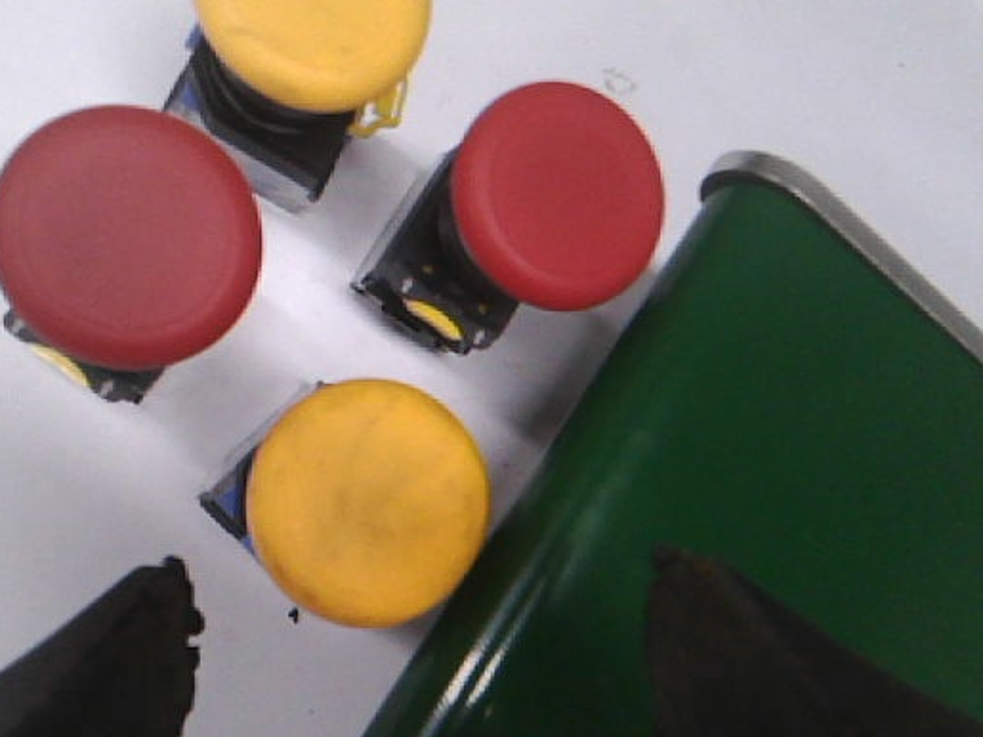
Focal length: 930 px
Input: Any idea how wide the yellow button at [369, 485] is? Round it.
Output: About 0.04m, judging by the image.
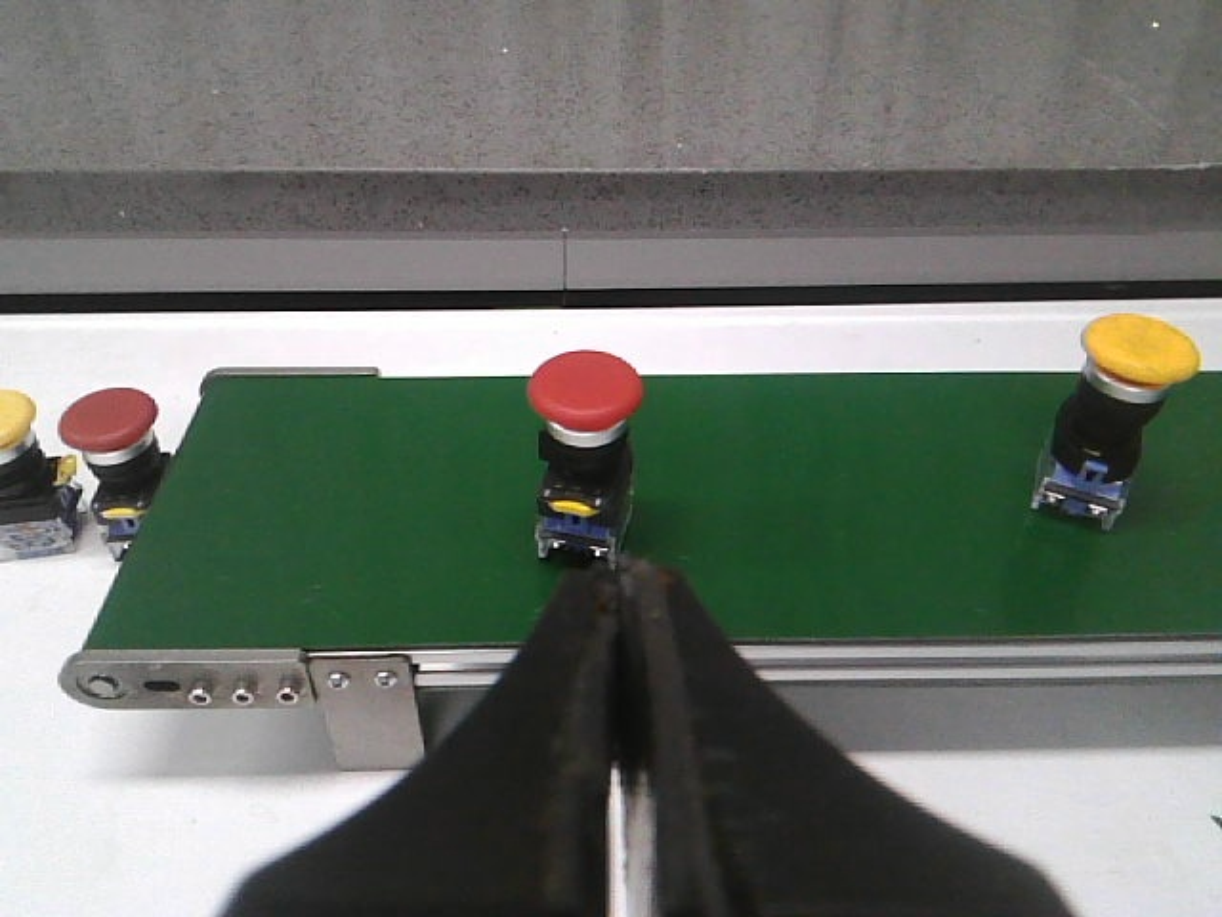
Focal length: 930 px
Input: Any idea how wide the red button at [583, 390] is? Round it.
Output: About 0.04m, judging by the image.
